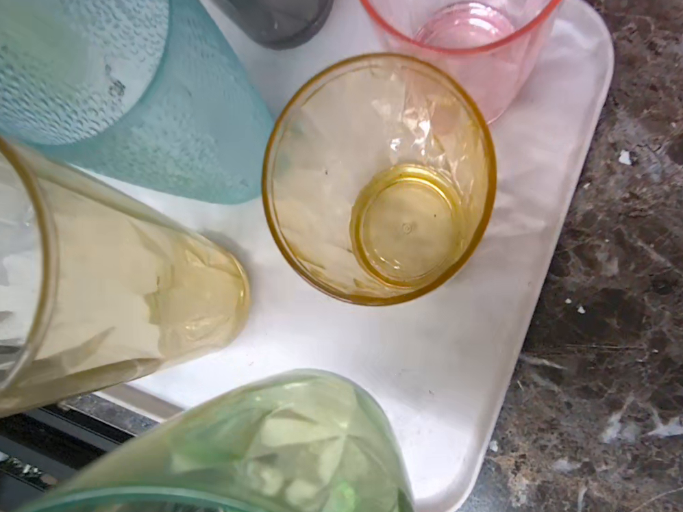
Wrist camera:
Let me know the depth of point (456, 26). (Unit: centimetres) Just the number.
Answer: 26
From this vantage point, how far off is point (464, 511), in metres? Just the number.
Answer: 0.23
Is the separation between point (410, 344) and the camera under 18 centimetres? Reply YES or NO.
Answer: NO.
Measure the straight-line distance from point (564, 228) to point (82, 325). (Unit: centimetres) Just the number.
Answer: 21
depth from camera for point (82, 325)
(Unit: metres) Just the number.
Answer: 0.15
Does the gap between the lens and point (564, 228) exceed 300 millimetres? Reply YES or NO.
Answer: NO.
